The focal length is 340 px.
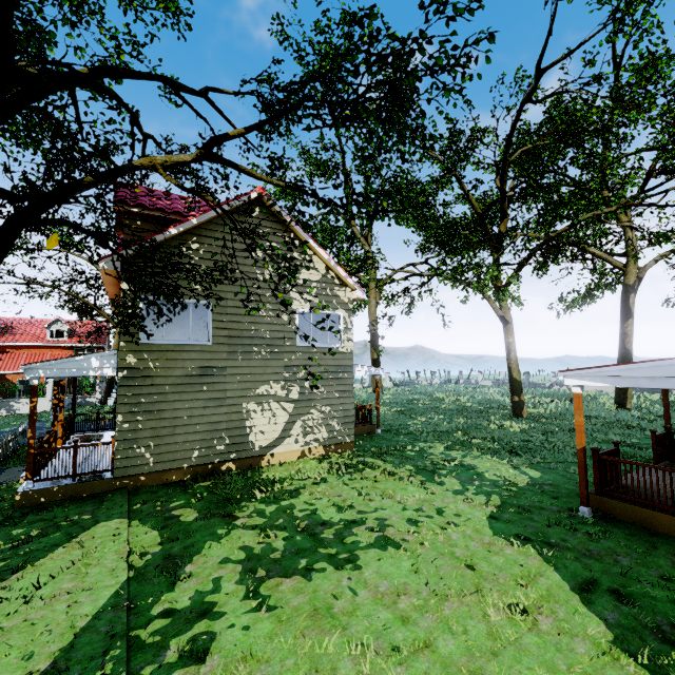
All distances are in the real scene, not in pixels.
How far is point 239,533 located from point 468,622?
4.46 m

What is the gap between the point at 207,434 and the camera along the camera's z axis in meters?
10.6

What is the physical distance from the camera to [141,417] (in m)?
9.72

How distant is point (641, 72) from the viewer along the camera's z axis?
42.4ft

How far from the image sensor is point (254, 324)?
11.7 metres

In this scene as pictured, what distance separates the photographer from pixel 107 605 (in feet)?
15.7

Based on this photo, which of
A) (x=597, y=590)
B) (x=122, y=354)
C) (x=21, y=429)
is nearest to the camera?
(x=597, y=590)

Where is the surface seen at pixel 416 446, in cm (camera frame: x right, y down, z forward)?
(308, 428, 1322)

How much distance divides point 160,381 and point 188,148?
9207 millimetres

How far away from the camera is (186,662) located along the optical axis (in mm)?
3889

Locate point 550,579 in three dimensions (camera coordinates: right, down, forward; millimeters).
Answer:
(3340, 3804, 5305)

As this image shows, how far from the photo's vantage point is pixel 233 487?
31.0ft

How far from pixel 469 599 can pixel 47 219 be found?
8.69 metres

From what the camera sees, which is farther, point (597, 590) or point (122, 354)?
point (122, 354)

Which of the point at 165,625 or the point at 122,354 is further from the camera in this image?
the point at 122,354

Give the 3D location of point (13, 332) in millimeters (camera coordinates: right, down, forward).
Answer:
(-36155, -529, 37625)

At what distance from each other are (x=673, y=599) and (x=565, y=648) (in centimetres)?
217

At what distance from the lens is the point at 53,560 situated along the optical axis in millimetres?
5949

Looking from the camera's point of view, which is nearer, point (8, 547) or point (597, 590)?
point (597, 590)

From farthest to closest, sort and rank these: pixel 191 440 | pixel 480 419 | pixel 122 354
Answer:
pixel 480 419 → pixel 191 440 → pixel 122 354

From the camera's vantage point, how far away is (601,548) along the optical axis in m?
6.14

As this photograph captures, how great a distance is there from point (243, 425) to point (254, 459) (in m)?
1.23

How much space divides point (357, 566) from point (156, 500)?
584cm
